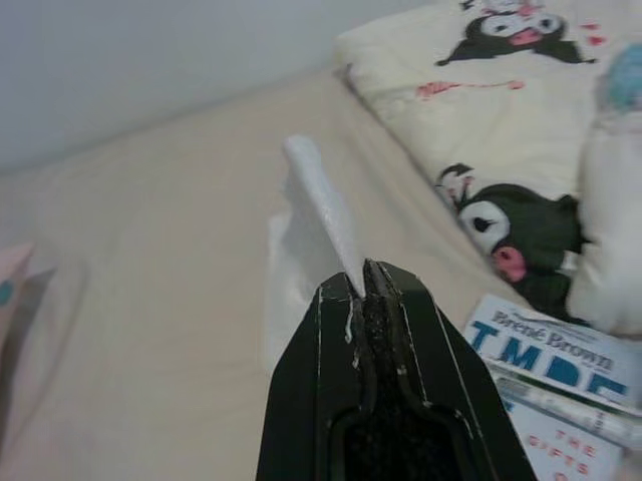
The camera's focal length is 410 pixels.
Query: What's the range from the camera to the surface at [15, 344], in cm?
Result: The surface at [15, 344] sits about 50.3cm away.
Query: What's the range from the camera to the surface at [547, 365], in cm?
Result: The surface at [547, 365] sits about 35.7cm away.
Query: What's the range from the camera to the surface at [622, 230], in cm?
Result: The surface at [622, 230] sits about 35.1cm away.
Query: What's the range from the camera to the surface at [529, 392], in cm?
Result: The surface at [529, 392] sits about 34.1cm away.
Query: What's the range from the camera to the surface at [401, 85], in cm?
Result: The surface at [401, 85] sits about 63.9cm away.
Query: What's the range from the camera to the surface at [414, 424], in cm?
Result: The surface at [414, 424] sits about 6.1cm away.
